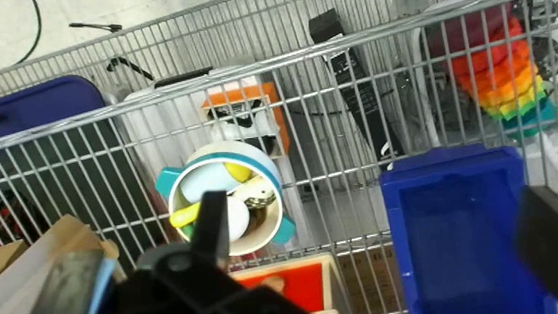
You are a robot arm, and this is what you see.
The distance between the camera and the spot at pixel <205, 72> comes out to 103.8 centimetres.
The distance between the camera and the spot at pixel <25, 296> comes out to 59.5 centimetres.
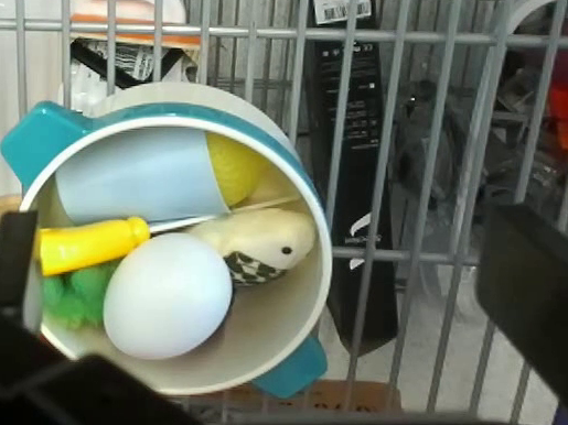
The distance between the camera and the spot at pixel <265, 82> comes out to 102.0 centimetres.
The distance between the camera and the spot at pixel <24, 166> comes out to 30.1 centimetres.
